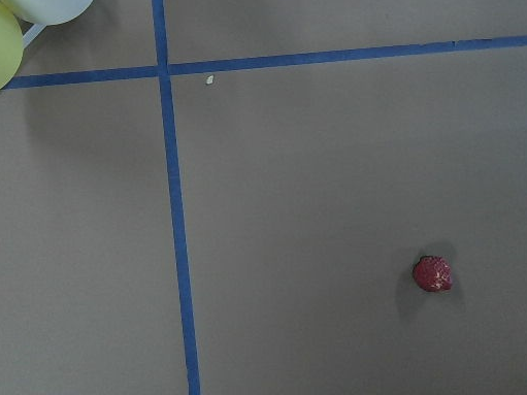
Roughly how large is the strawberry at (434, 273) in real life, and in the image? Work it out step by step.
Actual size ≈ 2.9 cm
Edges: (413, 273), (450, 273)
Size in pixels = 450 - 413 = 37 px
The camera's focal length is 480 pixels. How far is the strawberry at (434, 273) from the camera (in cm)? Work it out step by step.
Distance = focal length × actual size / size in pixels = 480 × 2.9 / 37 = 37.6 cm
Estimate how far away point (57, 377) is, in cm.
38.8
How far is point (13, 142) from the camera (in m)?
0.400
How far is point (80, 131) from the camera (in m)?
0.406
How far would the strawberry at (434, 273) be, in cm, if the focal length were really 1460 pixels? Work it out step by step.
Distance = focal length × actual size / size in pixels = 1460 × 2.9 / 37 = 114.4 cm
